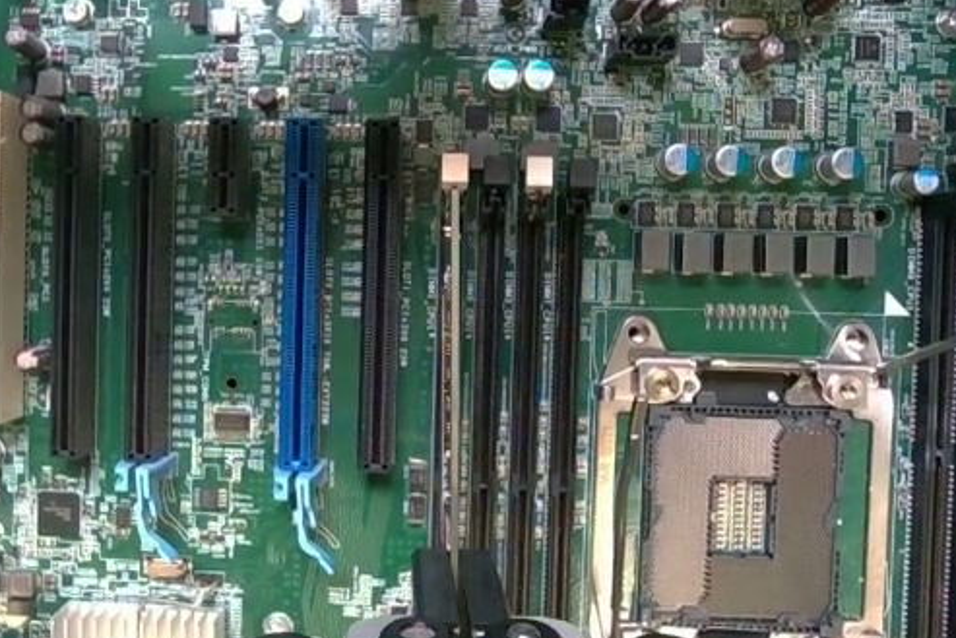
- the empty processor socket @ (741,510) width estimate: 1.9 inches.
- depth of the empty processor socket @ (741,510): 7.8 inches.
